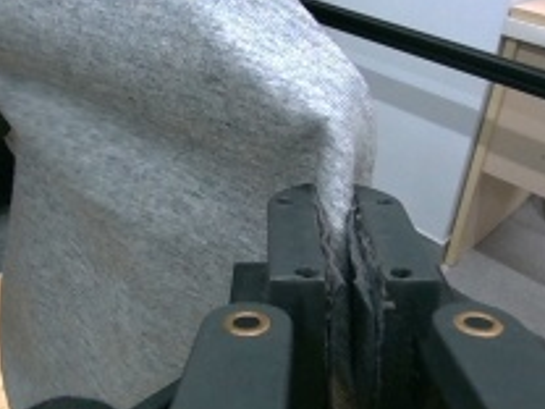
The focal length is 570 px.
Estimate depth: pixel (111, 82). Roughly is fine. 14 centimeters.
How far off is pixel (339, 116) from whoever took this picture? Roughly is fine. 11 centimeters.
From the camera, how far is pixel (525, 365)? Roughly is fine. 6 centimeters.
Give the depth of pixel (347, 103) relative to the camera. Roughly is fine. 12 centimeters.
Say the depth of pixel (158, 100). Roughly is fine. 13 centimeters.
